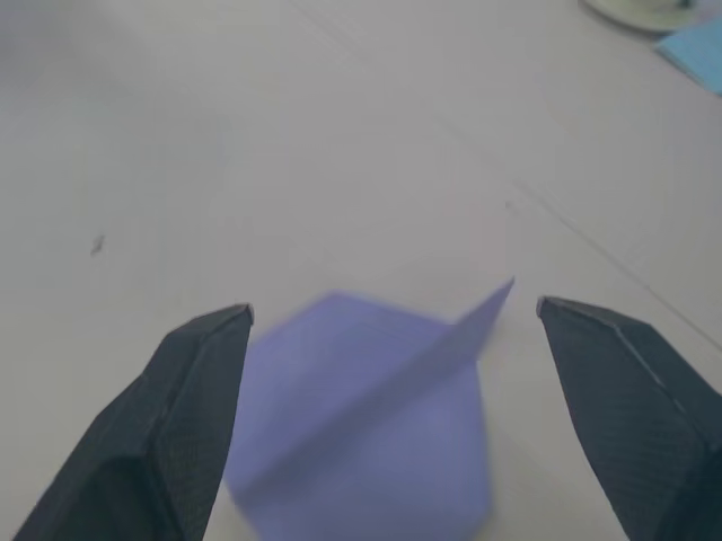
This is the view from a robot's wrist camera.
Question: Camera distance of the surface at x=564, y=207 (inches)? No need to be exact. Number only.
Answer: 11

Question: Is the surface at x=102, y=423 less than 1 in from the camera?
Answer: No

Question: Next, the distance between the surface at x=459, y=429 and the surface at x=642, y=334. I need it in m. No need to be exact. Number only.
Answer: 0.12

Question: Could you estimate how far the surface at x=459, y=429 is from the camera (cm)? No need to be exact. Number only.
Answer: 18

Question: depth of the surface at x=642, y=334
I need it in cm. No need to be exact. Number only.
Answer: 7

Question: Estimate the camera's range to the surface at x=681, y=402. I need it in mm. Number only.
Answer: 60

